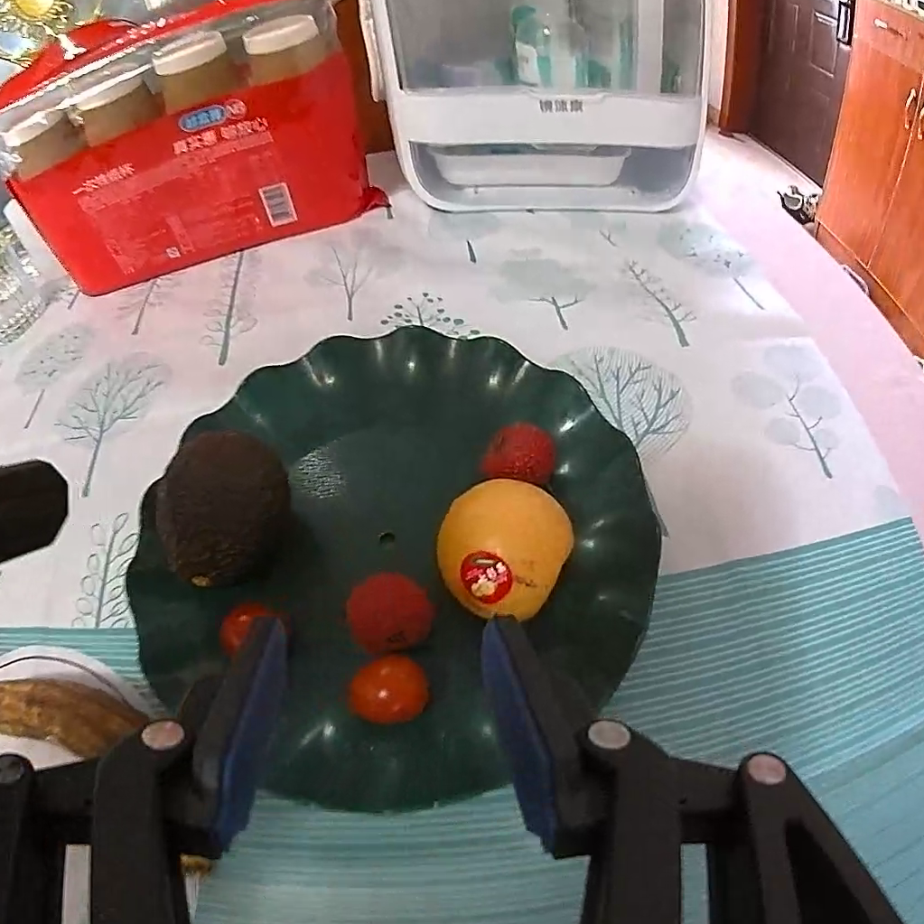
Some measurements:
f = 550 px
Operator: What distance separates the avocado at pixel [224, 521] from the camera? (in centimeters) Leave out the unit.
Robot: 22.4
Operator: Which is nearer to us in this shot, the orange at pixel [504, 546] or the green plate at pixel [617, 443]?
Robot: orange
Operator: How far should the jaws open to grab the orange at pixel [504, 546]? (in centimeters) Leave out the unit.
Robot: 5.0
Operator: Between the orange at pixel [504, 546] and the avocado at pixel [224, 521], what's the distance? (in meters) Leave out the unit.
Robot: 0.114
